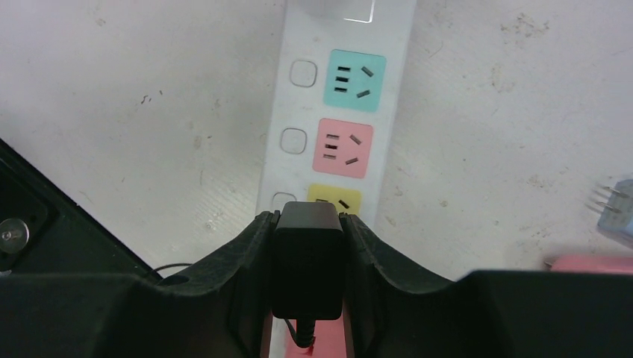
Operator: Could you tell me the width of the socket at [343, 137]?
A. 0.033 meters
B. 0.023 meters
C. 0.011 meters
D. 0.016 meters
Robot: A. 0.033 meters
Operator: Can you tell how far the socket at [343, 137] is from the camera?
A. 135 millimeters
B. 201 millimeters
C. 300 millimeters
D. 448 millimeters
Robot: B. 201 millimeters
